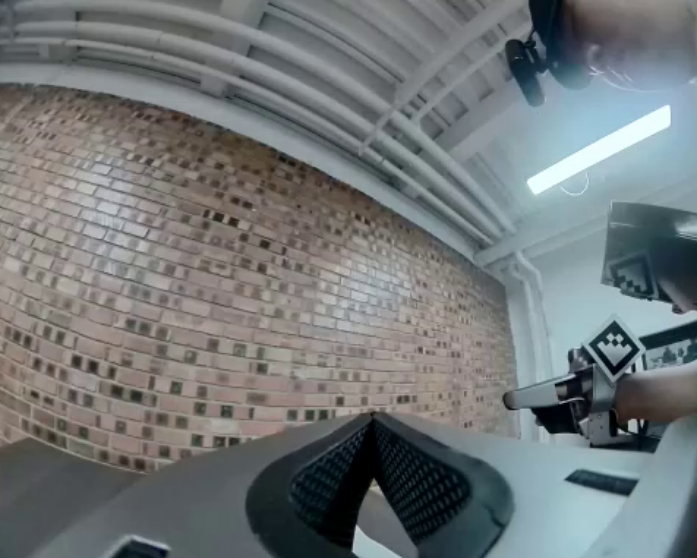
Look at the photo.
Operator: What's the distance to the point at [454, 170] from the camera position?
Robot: Approx. 141 centimeters
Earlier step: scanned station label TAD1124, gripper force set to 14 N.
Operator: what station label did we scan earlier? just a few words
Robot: TAD1124
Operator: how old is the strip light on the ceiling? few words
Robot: Can't tell from the photo
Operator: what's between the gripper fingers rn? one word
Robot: Nothing
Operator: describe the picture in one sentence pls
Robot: A wide-angle gripper camera view of a room with a brick wall, white ceiling pipes and a lit strip light, with a person at the right holding a device that has a black-and-white marker on it.
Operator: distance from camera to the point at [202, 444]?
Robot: Approx. 62 centimeters
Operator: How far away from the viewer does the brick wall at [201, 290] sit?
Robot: Approx. 82 centimeters
